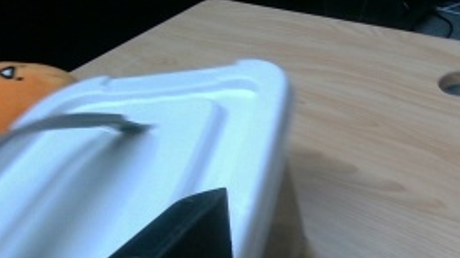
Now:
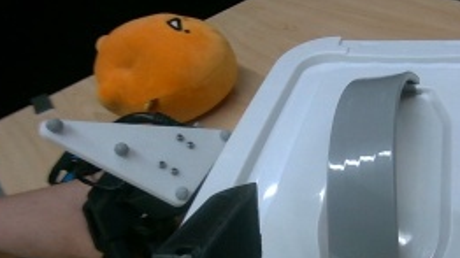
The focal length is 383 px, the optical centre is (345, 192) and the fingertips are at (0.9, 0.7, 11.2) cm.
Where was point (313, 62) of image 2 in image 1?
[73, 104]
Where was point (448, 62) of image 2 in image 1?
[198, 91]
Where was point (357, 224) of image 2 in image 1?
out of view
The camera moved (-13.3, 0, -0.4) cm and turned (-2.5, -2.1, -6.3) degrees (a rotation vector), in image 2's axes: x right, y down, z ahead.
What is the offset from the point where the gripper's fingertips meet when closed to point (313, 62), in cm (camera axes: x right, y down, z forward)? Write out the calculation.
In image 1: (73, 104)
Lens distortion: small
With the camera's turn undone = (73, 104) rotated by (2.5, 2.1, 6.3) degrees = (102, 60)
Disparity in x = 102 - 313 = -211 px
Pixels from centre = 102 - 345 = -243 px
Depth = (focal length · move right - pixels from centre · move ahead) / disparity = (383 · (-13.3) - (-243) · (-0.4)) / (-211) = (-5093.9 - 97.2) / (-211) = -5191.1 / (-211) = 24.6 cm
Right of the camera = (x - centre x) · depth / focal length = (313 - 345) · 24.6 / 383 = -2.1 cm
Down from the camera = (y - centre y) · depth / focal length = (62 - 192) · 24.6 / 383 = -8.3 cm
Offset = (right, down, depth) - fingertips = (-2.1, -8.3, 24.6) - (0.9, 0.7, 11.2) = (-3.0, -9.0, 13.4) cm
Is that point where the fingertips would close? no
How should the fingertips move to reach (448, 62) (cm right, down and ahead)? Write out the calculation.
In image 1: (198, 91)
Lens distortion: small
With the camera's turn undone = (198, 91) rotated by (2.5, 2.1, 6.3) degrees = (225, 59)
Disparity in x = 225 - 448 = -223 px
Pixels from centre = 225 - 345 = -120 px
Depth = (focal length · move right - pixels from centre · move ahead) / disparity = (383 · (-13.3) - (-120) · (-0.4)) / (-223) = (-5093.9 - 48) / (-223) = -5141.9 / (-223) = 23.1 cm
Right of the camera = (x - centre x) · depth / focal length = (448 - 345) · 23.1 / 383 = 6.2 cm
Down from the camera = (y - centre y) · depth / focal length = (62 - 192) · 23.1 / 383 = -7.8 cm
Offset = (right, down, depth) - fingertips = (6.2, -7.8, 23.1) - (0.9, 0.7, 11.2) = (5.3, -8.5, 11.9) cm
Is that point where the fingertips would close? no
